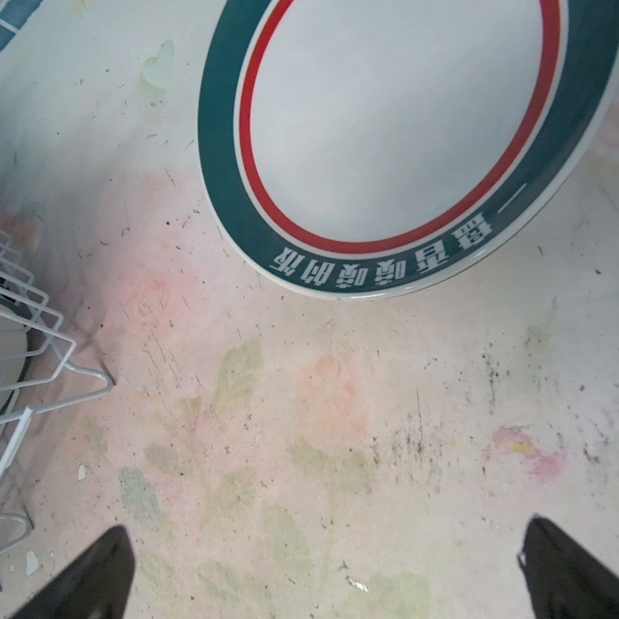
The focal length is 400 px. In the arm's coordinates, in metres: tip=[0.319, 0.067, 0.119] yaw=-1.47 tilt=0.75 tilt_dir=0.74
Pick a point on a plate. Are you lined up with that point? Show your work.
Plate: at (406, 86)
Spot straight below the gripper: (430, 454)
Gap right in the image ~ -0.005 m
Gap up in the image ~ 0.170 m
Image right, in the arm's axes = (cos(yaw), sin(yaw)) = (cos(-1.47), sin(-1.47)) = (0.101, -0.995)
Image up, in the arm's axes = (-sin(yaw), cos(yaw)) = (0.995, 0.101)
Move = gap right * image right + gap up * image up = -0.005 * (0.101, -0.995) + 0.170 * (0.995, 0.101) = (0.169, 0.022) m
New position = tip + move = (0.319, 0.067) + (0.169, 0.022) = (0.488, 0.089) m
Length of the move = sqrt(0.169**2 + 0.022**2) = 0.170 m
Lined up (within 0.02 m)? 0.170 >= 0.02, so no
